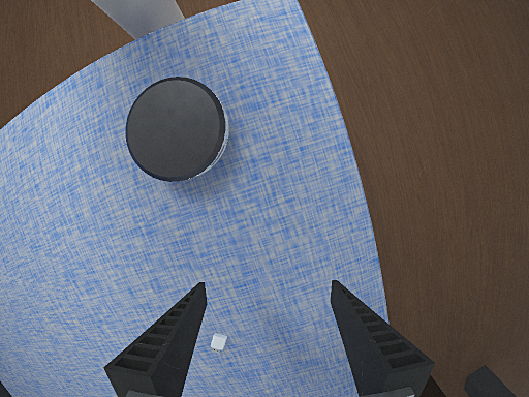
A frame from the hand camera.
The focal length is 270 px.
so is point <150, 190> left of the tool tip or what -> yes
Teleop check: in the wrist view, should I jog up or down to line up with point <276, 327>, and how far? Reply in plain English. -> I'd say 0.084 m down.
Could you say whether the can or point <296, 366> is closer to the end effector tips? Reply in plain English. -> the can
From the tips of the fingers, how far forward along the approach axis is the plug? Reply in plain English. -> Roughly 0.062 m ahead of the tips.
